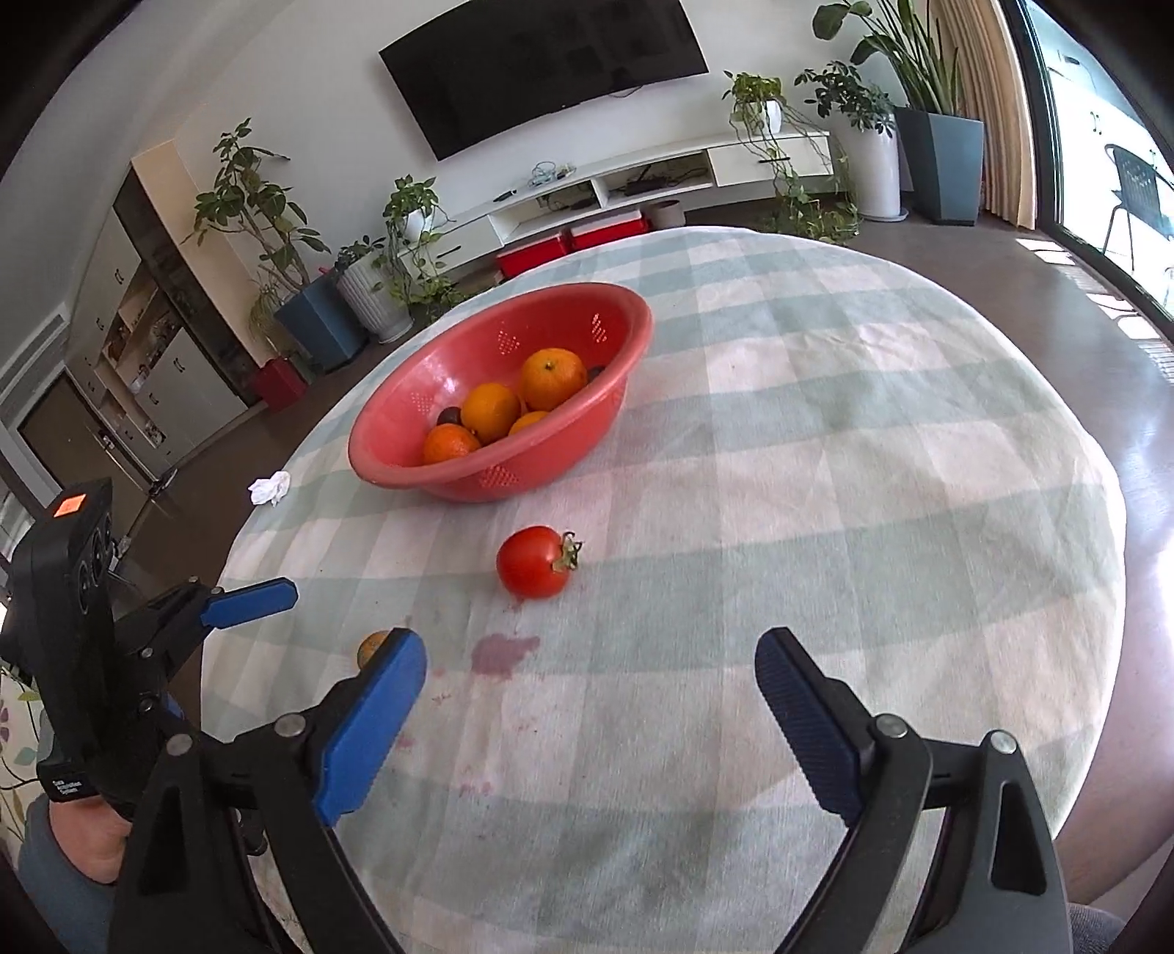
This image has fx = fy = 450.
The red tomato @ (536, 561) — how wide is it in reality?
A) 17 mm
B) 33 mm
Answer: B
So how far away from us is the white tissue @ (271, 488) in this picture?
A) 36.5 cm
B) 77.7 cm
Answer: A
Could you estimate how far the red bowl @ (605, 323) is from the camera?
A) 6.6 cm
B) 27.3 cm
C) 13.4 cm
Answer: B
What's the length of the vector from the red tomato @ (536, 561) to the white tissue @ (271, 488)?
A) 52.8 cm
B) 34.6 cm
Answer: B
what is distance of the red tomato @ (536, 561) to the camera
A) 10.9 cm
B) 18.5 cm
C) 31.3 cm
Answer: B
